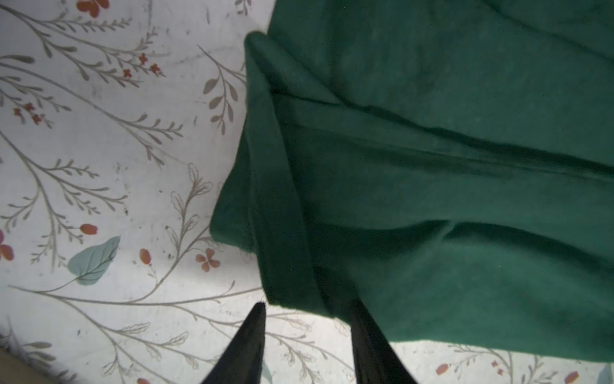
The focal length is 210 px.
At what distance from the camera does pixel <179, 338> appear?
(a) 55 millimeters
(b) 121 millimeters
b
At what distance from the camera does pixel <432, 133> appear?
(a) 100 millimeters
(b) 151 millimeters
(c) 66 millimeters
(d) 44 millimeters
a
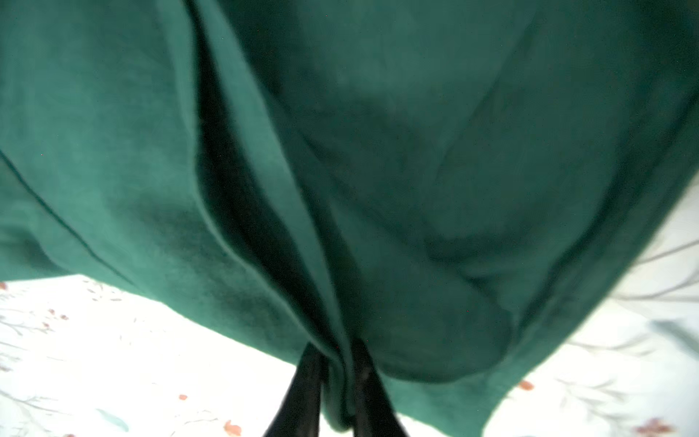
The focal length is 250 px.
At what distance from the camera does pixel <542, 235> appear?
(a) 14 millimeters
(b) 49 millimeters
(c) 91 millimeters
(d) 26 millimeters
c
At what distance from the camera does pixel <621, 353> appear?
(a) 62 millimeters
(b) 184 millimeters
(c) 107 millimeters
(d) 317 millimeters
c
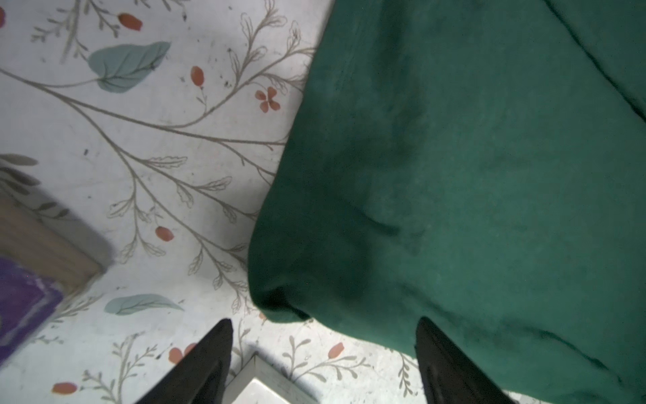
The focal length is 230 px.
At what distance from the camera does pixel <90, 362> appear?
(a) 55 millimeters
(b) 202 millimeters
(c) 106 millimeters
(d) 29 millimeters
c
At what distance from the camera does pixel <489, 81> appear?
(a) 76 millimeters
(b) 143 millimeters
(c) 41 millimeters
b
